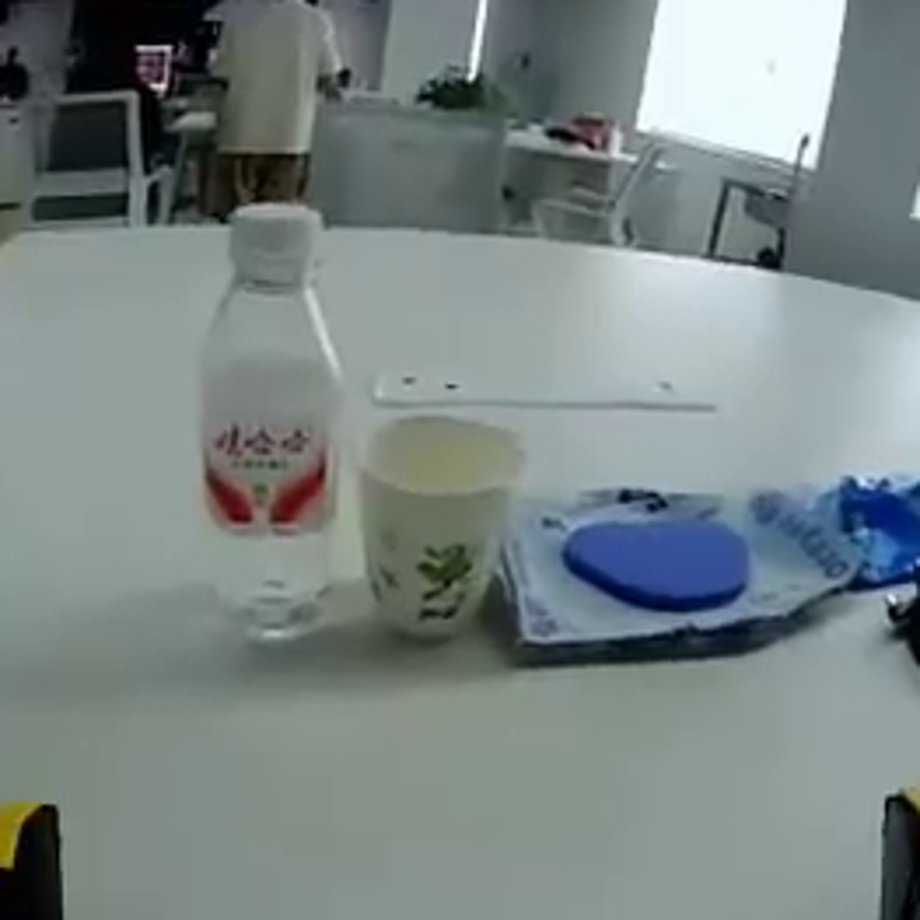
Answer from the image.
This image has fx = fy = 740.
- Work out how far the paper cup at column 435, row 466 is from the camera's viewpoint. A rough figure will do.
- It's roughly 32 cm from the lens.
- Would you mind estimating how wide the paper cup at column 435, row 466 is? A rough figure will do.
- Looks like 6 cm.
